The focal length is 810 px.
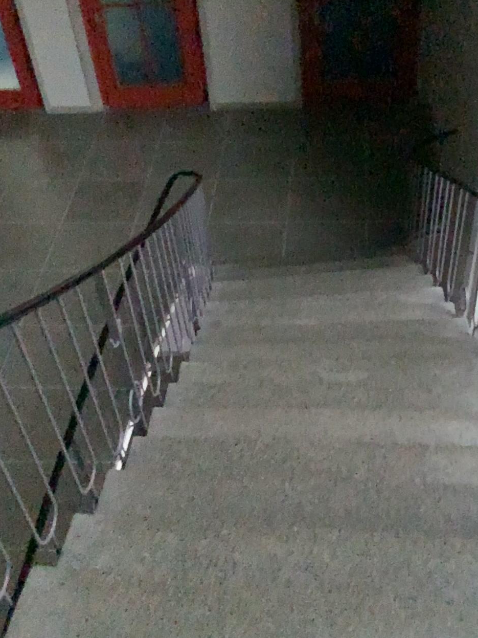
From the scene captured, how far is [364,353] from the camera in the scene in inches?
168

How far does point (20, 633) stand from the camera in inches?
83.8

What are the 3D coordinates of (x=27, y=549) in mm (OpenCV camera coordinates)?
(-607, 662, 2334)

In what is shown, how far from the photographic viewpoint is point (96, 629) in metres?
2.12

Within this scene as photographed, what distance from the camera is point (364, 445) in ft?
10.5

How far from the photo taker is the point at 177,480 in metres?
2.93

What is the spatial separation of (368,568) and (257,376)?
174 centimetres

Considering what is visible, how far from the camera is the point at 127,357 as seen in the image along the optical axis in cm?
331

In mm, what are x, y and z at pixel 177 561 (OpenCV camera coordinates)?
(-186, 727, 2423)

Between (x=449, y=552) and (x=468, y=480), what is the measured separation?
1.62 ft

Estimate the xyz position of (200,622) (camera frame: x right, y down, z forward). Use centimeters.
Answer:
(-10, 80, 213)

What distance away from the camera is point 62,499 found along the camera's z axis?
261 centimetres

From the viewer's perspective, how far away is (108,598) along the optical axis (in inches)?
88.6

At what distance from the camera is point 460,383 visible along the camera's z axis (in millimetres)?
3792
